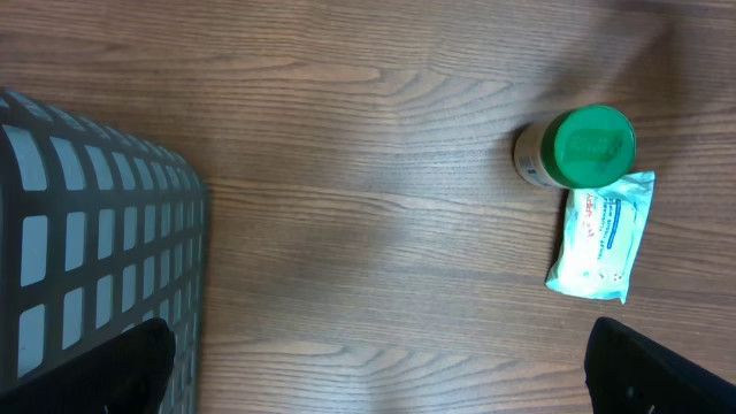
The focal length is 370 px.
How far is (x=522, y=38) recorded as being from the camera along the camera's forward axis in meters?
0.369

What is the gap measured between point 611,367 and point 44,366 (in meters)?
0.209

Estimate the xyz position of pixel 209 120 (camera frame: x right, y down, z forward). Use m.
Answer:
(-0.161, -0.088, 0.375)

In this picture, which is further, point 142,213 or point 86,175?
point 142,213

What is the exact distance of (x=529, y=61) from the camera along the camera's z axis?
370 millimetres

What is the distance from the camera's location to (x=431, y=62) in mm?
370

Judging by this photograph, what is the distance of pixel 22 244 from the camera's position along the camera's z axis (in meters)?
0.139

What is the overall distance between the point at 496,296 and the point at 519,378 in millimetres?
95

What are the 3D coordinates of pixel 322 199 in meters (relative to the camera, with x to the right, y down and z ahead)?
(-0.048, -0.008, 0.381)

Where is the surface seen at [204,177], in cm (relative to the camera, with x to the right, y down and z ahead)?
(-16.8, -3.1, 37.9)

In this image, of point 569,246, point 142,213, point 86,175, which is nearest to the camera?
point 86,175

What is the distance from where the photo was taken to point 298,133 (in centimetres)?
37.6

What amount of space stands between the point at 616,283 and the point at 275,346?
1.160ft

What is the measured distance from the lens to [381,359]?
394mm

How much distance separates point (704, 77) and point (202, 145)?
0.509 metres

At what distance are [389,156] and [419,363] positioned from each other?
0.220 m

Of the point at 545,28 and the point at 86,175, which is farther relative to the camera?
the point at 545,28

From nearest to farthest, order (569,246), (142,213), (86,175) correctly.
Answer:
(86,175) → (142,213) → (569,246)

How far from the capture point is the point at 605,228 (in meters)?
0.356

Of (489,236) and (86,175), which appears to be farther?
(489,236)

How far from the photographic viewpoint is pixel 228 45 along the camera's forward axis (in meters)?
0.369

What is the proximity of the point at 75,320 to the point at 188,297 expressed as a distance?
14.3 centimetres

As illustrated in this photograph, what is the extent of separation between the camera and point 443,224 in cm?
38.3
